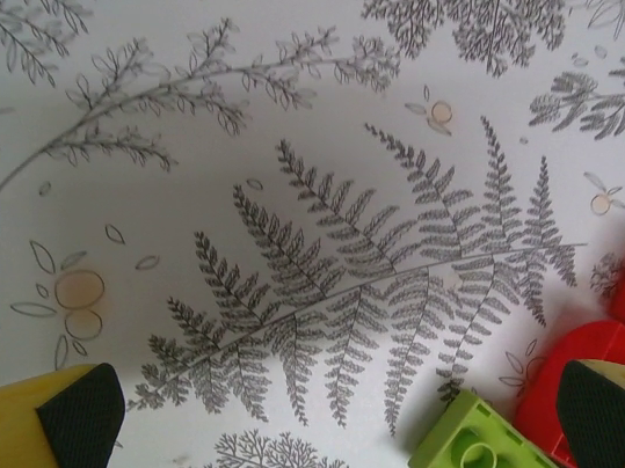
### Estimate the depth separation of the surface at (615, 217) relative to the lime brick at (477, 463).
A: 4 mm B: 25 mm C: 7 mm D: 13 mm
B

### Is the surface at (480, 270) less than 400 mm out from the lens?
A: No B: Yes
B

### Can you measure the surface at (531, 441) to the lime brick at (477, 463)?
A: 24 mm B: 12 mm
A

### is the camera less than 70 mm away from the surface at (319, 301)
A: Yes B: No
B

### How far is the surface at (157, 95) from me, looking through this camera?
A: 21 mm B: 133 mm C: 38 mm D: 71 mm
B

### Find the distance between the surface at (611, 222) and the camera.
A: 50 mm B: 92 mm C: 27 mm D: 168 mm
D

